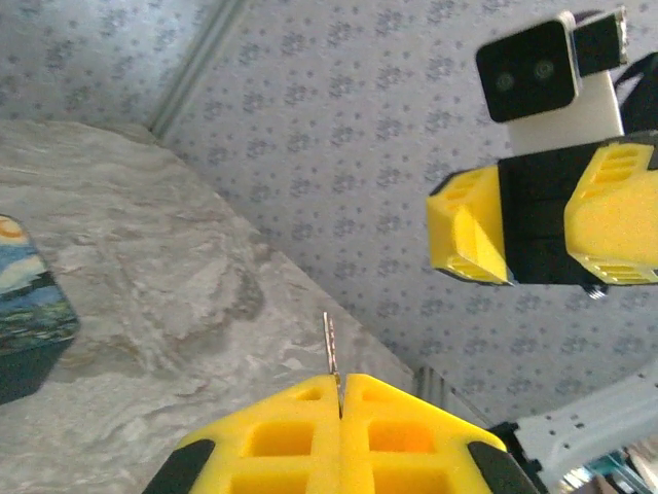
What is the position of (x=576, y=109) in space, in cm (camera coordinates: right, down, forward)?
(10.5, -5.8, 16.8)

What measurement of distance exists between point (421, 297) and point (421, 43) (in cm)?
42.5

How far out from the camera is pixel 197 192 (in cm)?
73.9

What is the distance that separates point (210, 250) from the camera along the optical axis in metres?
0.629

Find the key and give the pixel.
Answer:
(329, 347)

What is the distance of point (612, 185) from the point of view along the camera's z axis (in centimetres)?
11.6

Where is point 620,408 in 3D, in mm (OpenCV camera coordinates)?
(295, 161, 401)

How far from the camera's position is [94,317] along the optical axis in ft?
1.330

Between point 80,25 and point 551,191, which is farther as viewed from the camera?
point 80,25

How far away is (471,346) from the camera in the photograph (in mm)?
731

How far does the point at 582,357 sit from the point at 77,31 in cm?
94.0

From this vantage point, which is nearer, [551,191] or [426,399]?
[551,191]

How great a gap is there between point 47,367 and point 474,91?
0.643 metres

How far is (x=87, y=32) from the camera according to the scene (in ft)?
1.888

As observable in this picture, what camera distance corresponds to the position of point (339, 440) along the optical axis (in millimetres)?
64

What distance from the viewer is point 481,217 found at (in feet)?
0.556

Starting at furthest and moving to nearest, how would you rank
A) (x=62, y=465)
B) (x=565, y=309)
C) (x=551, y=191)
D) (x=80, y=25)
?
(x=565, y=309) → (x=80, y=25) → (x=62, y=465) → (x=551, y=191)

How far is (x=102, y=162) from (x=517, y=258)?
625 millimetres
